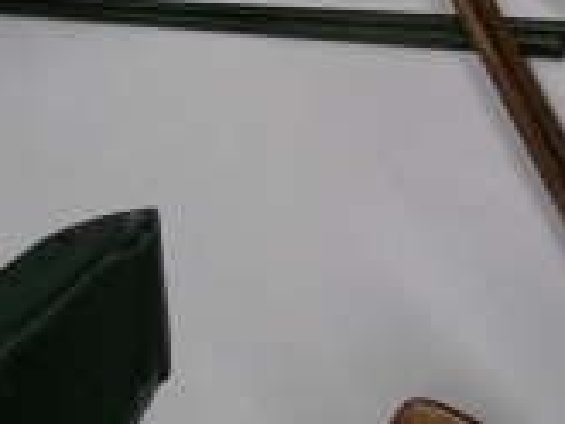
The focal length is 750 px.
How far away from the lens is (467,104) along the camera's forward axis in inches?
8.65

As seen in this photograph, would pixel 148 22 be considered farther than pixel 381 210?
Yes

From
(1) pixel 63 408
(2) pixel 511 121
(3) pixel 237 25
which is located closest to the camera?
(1) pixel 63 408

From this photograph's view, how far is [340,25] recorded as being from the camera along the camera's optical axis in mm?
252

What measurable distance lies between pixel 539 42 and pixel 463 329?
0.10 m

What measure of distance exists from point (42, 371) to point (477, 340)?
0.12 meters

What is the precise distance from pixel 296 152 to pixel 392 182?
1.32 inches

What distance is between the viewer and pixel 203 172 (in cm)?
23.5

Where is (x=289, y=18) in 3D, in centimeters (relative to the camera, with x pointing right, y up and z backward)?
(0.3, 6.8, -26.3)

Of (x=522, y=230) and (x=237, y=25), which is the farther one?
(x=237, y=25)

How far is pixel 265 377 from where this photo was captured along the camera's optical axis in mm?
187

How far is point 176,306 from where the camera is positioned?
0.21 m

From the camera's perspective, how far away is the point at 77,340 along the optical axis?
0.244ft

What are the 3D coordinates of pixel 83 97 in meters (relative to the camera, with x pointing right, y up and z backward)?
(-0.066, 0.040, -0.275)

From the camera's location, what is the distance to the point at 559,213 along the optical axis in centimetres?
18.3

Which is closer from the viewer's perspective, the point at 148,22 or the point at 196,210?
the point at 196,210

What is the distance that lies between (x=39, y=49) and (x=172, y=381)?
160 millimetres

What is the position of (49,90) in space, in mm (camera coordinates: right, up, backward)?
(-79, 43, -283)

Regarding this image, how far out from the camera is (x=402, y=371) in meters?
0.18

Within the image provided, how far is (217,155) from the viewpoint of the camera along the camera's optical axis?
0.24 meters

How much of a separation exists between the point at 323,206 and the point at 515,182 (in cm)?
5.4

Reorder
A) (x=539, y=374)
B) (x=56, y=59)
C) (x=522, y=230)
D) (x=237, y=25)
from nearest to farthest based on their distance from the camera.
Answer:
(x=539, y=374) < (x=522, y=230) < (x=237, y=25) < (x=56, y=59)

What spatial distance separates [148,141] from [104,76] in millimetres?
42
